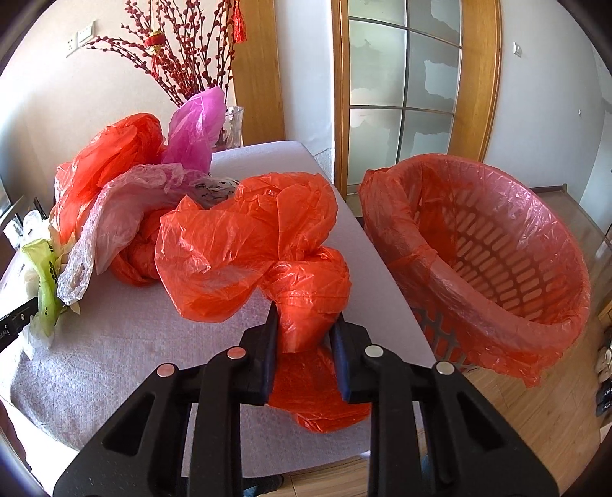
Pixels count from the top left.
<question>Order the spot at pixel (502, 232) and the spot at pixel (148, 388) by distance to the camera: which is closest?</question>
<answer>The nearer to the camera, of the spot at pixel (502, 232) and the spot at pixel (148, 388), is the spot at pixel (148, 388).</answer>
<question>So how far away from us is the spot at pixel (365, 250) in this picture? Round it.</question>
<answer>The spot at pixel (365, 250) has a depth from the camera of 17 cm.</answer>
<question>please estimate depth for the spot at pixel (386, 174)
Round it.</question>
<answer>Along the camera's viewing axis, the spot at pixel (386, 174) is 22 cm out.</answer>
